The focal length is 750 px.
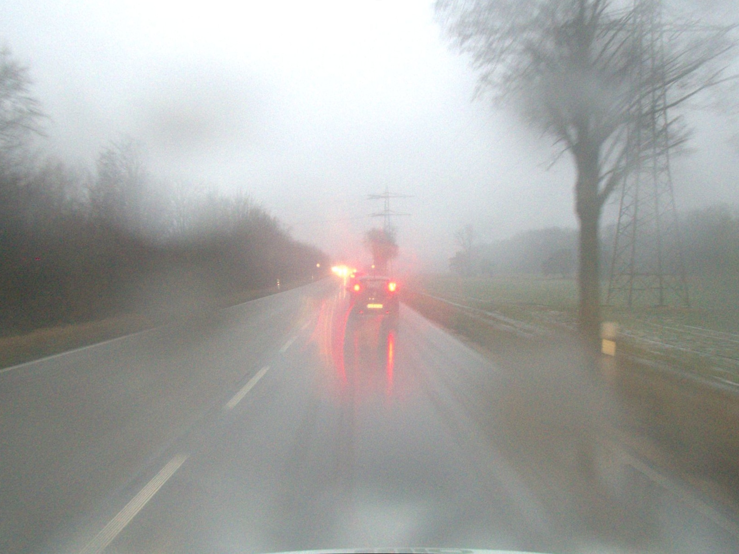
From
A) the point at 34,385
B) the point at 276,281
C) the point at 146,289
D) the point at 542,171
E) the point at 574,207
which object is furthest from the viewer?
the point at 276,281

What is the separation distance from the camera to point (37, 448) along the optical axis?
21.5ft

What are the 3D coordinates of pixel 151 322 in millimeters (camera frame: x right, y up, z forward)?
(-6302, -1237, 21590)

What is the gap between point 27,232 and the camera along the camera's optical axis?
2507 centimetres

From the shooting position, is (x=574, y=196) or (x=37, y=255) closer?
(x=574, y=196)

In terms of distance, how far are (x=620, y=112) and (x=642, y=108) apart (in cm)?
48

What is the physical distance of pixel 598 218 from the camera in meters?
17.2

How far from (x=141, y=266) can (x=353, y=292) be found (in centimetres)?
1610

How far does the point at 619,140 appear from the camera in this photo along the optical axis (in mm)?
16934

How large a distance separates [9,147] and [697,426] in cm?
2994

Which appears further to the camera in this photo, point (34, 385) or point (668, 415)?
point (34, 385)

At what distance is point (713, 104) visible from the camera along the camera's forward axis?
58.3 feet

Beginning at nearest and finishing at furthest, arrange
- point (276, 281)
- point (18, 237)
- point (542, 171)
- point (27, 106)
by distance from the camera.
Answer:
point (542, 171) < point (18, 237) < point (27, 106) < point (276, 281)

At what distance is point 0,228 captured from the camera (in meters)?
23.3

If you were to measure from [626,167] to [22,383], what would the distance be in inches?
507

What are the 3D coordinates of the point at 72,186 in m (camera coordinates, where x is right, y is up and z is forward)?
(-11.86, 3.45, 29.89)

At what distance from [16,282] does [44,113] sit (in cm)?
915

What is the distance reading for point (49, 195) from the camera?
29687 mm

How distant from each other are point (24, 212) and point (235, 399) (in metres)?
17.3

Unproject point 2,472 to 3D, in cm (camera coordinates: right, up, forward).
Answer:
(-284, -145, 581)

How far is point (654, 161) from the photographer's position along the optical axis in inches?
659

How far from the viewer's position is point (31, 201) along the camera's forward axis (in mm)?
24155

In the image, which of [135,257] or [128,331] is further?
[135,257]
